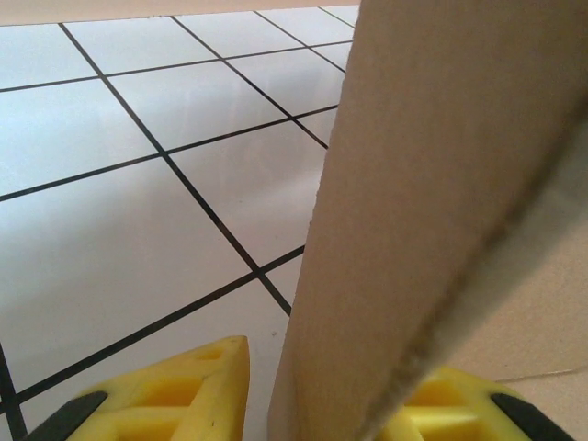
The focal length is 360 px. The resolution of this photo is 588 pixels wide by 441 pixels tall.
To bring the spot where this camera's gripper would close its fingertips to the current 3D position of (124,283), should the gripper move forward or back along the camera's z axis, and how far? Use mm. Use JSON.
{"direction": "forward", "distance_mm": 61}

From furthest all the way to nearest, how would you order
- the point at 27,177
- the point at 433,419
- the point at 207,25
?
the point at 207,25
the point at 27,177
the point at 433,419

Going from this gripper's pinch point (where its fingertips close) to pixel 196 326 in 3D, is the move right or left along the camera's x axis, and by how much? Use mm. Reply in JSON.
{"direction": "left", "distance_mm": 41}

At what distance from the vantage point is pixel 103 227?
0.173 metres

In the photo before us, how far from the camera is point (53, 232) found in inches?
6.54

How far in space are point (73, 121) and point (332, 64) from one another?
231 mm

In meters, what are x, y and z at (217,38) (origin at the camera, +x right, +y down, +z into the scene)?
(-0.071, -0.175, 0.343)

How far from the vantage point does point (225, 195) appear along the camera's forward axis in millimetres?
202

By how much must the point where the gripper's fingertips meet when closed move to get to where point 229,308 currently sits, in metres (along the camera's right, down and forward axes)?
(-0.028, 0.003, 0.062)

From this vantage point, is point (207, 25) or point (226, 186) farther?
point (207, 25)

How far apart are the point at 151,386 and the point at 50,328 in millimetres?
94

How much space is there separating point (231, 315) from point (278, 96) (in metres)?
0.194

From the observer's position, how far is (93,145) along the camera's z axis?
0.210m

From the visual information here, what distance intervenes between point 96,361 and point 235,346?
79mm

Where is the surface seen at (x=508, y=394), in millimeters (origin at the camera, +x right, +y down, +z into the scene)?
(39, 31, 64)

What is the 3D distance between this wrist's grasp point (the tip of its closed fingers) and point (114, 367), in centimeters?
7.9

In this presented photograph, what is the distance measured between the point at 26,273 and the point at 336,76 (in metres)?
0.282

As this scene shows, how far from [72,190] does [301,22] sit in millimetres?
335

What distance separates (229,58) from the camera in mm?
321

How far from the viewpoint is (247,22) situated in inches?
15.12

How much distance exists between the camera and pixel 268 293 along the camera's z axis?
0.540 ft

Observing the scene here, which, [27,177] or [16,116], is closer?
[27,177]

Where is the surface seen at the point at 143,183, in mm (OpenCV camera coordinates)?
(-81, -21, 197)

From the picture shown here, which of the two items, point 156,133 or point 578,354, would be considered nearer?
point 578,354

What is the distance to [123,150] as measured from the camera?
21.3 cm

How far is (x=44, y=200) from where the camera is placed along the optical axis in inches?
6.98

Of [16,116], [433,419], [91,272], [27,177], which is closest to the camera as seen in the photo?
[433,419]
